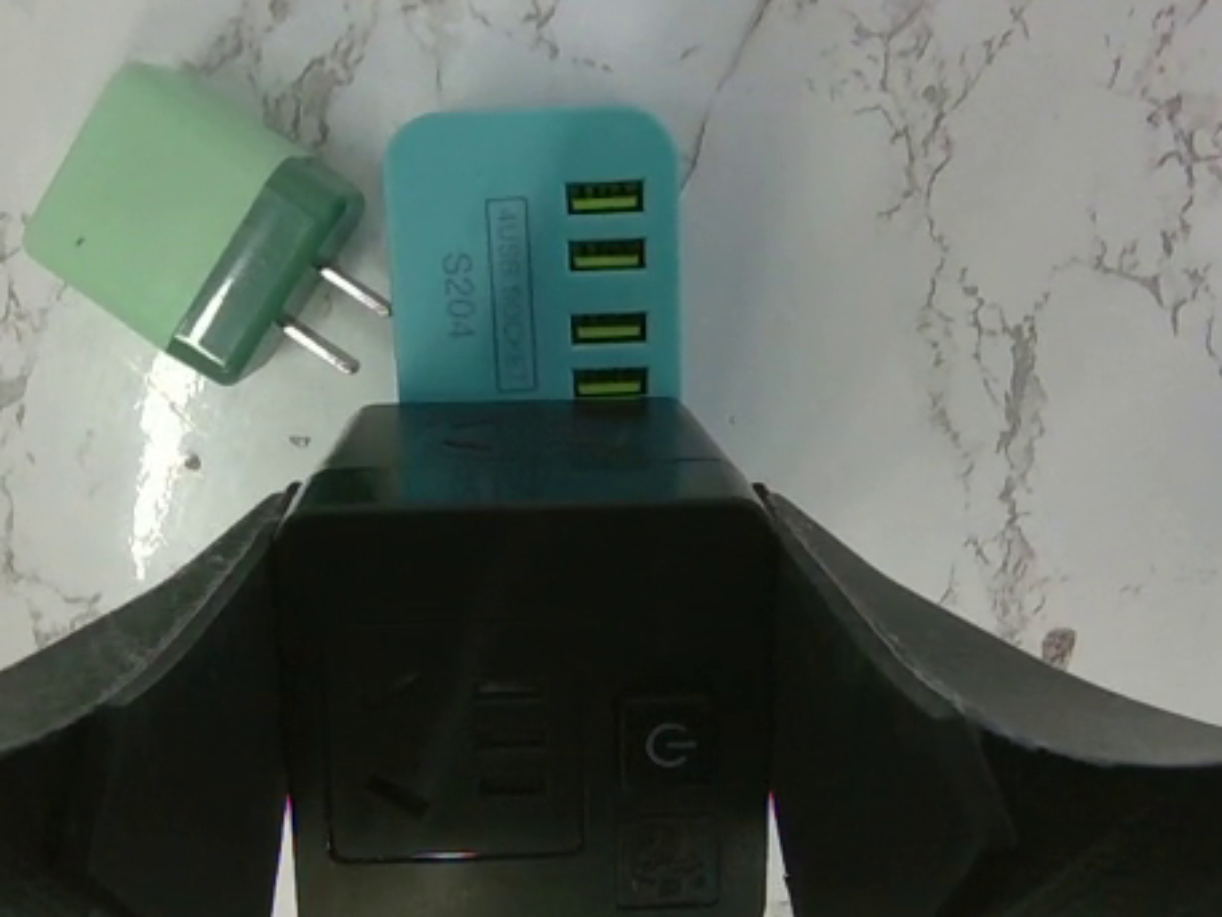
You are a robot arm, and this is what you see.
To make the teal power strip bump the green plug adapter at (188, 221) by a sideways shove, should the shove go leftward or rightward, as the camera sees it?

leftward

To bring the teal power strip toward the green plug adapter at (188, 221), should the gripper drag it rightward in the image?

no

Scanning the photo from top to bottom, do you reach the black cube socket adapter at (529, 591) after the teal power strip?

yes

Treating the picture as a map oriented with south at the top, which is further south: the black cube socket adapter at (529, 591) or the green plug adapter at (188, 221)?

the green plug adapter

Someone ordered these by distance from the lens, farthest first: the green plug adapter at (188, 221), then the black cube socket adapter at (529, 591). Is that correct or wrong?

correct

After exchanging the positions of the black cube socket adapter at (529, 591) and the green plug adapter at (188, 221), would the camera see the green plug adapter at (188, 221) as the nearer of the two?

yes

